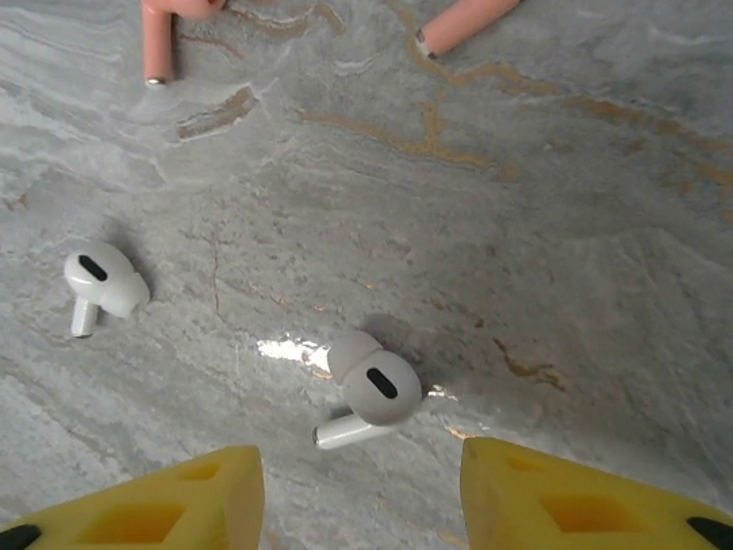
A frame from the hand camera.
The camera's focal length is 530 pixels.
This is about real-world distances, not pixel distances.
The estimated distance from the spot at pixel [250, 472] to the spot at pixel [398, 446] is 5 cm.
Looking through the camera, the spot at pixel [250, 472] is about 9 cm away.
Of the spot at pixel [153, 143] and the spot at pixel [476, 170], the shallower in depth is the spot at pixel [476, 170].
Measured from the camera, the spot at pixel [398, 446] is 12 cm away.
Seen from the camera, the spot at pixel [687, 370] lies at a depth of 9 cm.
The spot at pixel [703, 250] lies at roughly 9 cm from the camera.
The spot at pixel [338, 76] sits 11 cm from the camera.
